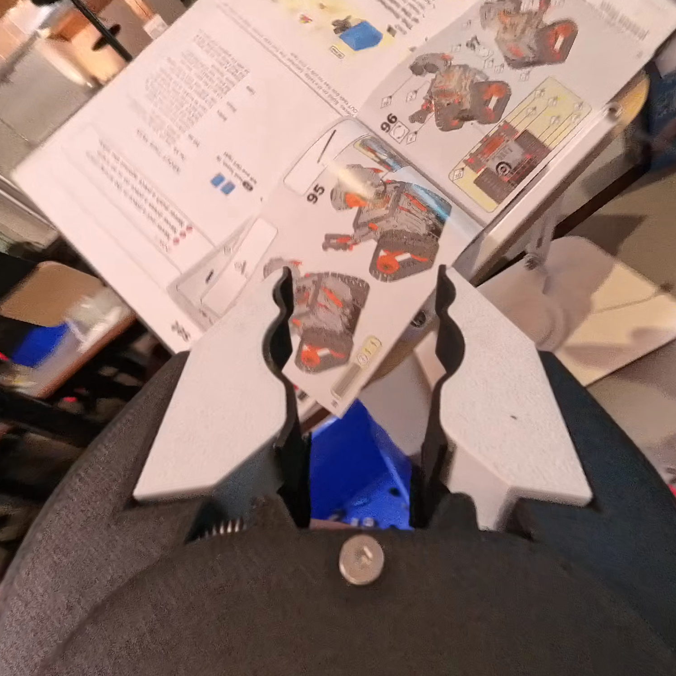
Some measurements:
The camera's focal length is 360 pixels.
Q: Find the depth of point 416,224. Report lengths in m. Format: JSON
A: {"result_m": 0.207}
Q: nearer the camera? point 403,48 or point 71,656
Format: JSON
A: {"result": "point 71,656"}
Q: what depth is point 577,385 at
Report lengths in m. Format: JSON
A: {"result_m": 0.078}
Q: how far between point 237,83 and point 577,385
Report lengths in m. Format: JSON
A: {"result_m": 0.302}
Q: camera to point 334,276 distance pls
Report lengths in m. Format: JSON
A: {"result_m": 0.217}
